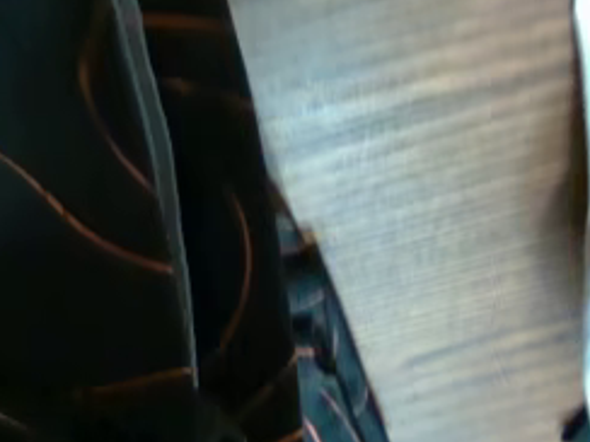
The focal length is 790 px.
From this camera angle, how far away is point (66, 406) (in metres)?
0.209

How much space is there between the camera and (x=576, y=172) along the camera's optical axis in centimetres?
21.5

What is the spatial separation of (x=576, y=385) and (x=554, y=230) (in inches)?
2.93

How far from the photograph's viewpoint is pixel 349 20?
0.176 m

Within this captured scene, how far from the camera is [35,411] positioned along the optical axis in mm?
208

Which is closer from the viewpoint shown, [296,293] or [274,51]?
[274,51]

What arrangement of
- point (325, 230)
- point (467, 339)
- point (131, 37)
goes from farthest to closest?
point (467, 339) → point (325, 230) → point (131, 37)

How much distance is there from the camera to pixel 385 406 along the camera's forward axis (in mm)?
273

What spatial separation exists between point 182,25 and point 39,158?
0.047m

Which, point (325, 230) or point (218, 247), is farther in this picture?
point (325, 230)

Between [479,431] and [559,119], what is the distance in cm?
13.0

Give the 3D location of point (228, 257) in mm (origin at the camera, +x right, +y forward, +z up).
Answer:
(-17, 192, -9)

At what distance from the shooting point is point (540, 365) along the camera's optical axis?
0.879ft

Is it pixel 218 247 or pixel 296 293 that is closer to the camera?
pixel 218 247

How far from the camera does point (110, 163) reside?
0.179 metres

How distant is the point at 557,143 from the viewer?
208 millimetres

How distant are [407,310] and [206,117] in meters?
0.097

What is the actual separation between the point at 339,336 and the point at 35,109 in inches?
4.56

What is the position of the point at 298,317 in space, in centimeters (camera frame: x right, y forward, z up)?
(0.0, 22.9, -2.8)

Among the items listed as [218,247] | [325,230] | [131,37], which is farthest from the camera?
[325,230]

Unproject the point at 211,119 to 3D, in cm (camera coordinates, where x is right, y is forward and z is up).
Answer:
(-1.9, 17.8, 2.3)

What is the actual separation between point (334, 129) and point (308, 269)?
0.046 meters

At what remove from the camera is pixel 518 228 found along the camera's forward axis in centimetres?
22.6
